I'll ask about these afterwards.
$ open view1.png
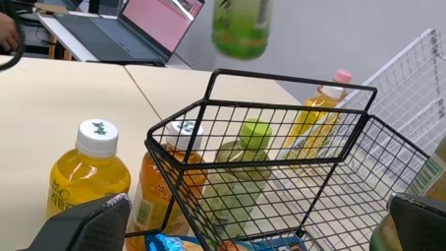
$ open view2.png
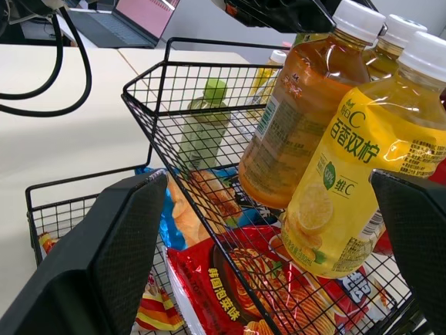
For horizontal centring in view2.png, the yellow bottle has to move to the left.
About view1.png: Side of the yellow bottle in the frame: left.
